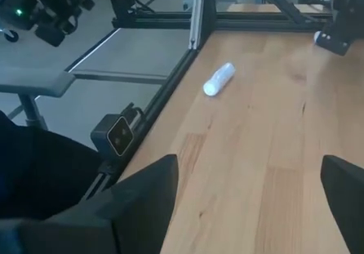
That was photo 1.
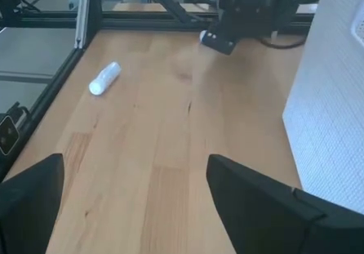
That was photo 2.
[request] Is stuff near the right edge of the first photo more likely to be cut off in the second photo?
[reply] no
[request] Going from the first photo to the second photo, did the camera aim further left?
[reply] no
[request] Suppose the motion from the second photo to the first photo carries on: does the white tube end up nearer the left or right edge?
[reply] right
